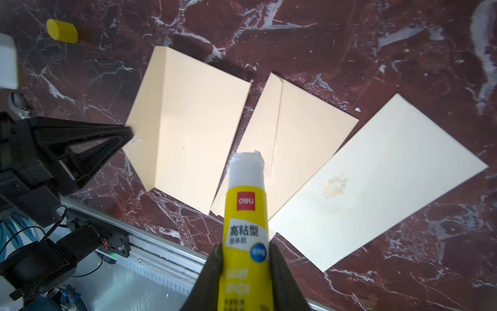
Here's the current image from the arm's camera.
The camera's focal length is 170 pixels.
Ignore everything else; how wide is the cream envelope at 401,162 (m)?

0.110 m.

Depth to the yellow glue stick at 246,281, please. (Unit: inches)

2.8 in.

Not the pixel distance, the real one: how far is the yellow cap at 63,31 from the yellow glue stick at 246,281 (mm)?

392 mm.

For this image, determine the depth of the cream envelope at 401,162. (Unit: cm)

19.3 cm.

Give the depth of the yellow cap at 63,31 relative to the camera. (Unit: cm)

25.8 cm.

